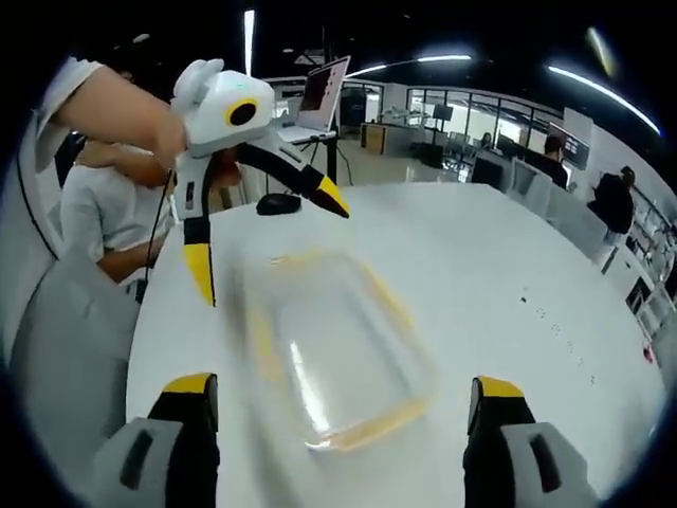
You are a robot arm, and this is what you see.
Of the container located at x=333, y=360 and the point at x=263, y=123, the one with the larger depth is the container located at x=333, y=360.
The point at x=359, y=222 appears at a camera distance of 43.6 cm.
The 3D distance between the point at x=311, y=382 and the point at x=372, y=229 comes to 30.4 cm.
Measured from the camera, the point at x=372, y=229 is 41.8 cm away.
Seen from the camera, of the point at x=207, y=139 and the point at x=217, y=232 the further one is the point at x=217, y=232.
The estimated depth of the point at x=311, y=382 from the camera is 19.7 cm.
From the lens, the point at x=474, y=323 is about 24.9 cm away.
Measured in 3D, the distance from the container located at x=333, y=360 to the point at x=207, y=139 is 23.3 cm.
